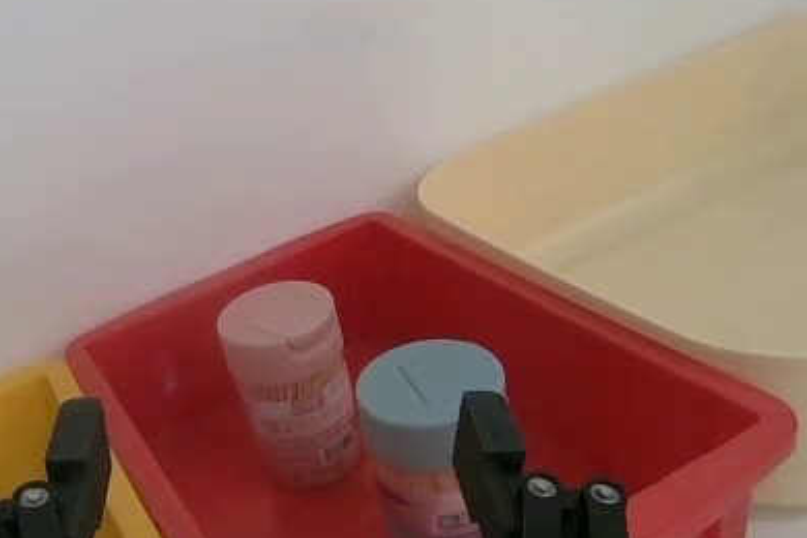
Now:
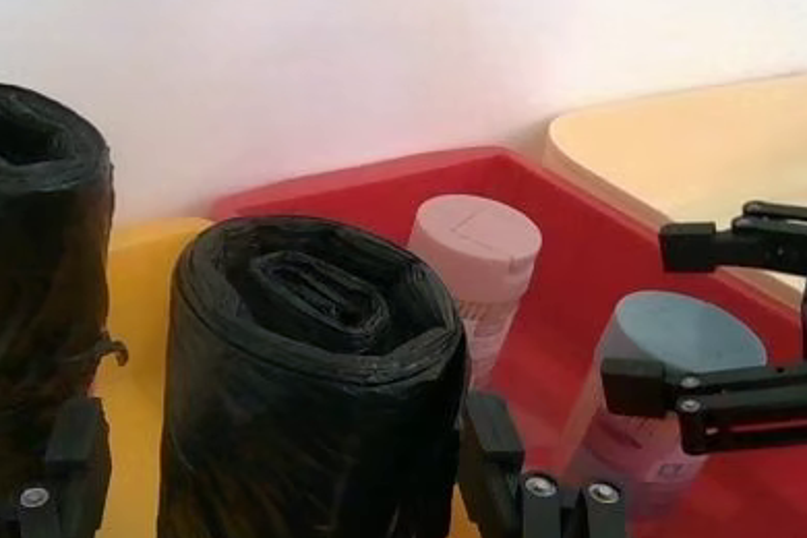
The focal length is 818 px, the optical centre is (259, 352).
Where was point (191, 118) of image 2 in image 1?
[10, 283]
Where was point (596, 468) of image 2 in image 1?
[397, 531]
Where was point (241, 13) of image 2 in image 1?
[22, 187]
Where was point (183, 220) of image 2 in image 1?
[36, 366]
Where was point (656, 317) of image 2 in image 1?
[400, 372]
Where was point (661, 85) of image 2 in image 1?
[572, 94]
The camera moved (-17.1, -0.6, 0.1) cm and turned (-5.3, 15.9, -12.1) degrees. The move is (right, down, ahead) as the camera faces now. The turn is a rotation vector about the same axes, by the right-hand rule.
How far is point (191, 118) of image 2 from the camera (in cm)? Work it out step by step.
Match in image 1: (10, 283)
Lens distortion: small
Corrected for the turn = (10, 283) rotated by (5.3, -15.9, 12.1) degrees = (-241, 106)
Shift in x = -241 - 191 = -432 px
Pixels from centre = -241 - 259 = -500 px
Depth = (focal length * move right - pixels from centre * move ahead) / shift = (818 * (-17.1) - (-500) * 0.1) / (-432) = (-13987.8 - (-50)) / (-432) = -13937.8 / (-432) = 32.3 cm
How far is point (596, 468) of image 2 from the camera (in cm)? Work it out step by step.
Match in image 1: (397, 531)
Lens distortion: small
Corrected for the turn = (397, 531) rotated by (5.3, -15.9, 12.1) degrees = (137, 453)
Shift in x = 137 - 596 = -459 px
Pixels from centre = 137 - 259 = -122 px
Depth = (focal length * move right - pixels from centre * move ahead) / shift = (818 * (-17.1) - (-122) * 0.1) / (-459) = (-13987.8 - (-12.2)) / (-459) = -13975.6 / (-459) = 30.4 cm
